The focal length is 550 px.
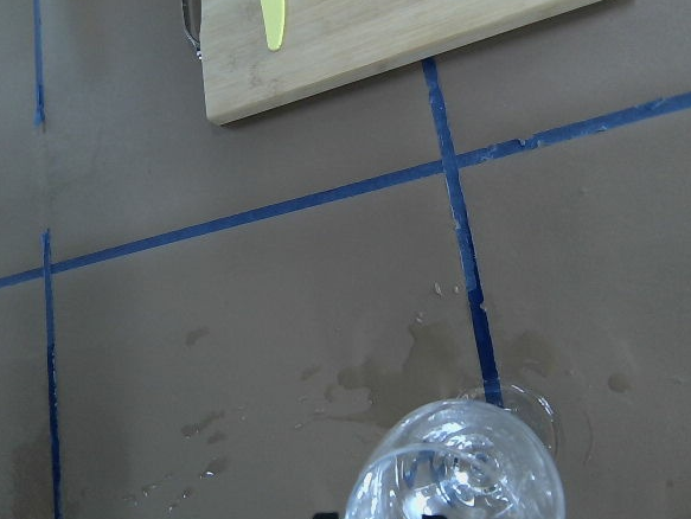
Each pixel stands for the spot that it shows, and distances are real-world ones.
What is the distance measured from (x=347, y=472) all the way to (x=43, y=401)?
31.1 cm

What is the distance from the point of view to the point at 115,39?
0.530 m

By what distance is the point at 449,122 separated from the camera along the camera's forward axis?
39.5cm

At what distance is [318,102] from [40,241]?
31.7 cm

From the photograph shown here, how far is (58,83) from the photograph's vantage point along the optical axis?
554mm

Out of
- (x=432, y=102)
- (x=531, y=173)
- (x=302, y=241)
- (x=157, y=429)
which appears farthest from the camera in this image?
(x=157, y=429)

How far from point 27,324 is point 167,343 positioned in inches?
6.81

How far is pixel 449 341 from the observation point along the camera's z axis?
37.8 centimetres

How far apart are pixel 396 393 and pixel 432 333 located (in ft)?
0.163

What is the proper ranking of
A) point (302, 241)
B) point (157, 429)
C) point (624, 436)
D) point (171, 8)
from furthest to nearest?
point (171, 8) > point (157, 429) > point (302, 241) > point (624, 436)

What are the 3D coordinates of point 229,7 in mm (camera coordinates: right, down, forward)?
(-99, -214, 460)

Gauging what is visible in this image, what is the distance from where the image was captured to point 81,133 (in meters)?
0.534

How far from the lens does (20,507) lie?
1.670 feet

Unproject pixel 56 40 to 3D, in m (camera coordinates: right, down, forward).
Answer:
(-0.303, -0.229, 0.563)

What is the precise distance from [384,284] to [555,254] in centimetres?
11.7

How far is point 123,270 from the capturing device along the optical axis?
19.45 inches

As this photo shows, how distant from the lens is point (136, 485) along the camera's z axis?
463mm

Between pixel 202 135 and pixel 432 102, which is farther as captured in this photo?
pixel 202 135

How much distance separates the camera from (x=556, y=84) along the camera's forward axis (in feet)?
1.215

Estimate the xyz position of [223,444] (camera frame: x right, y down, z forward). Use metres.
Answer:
(-0.097, 0.147, 0.436)

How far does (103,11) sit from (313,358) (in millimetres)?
411

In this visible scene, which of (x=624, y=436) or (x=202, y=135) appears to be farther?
(x=202, y=135)

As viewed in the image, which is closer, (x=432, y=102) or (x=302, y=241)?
(x=432, y=102)
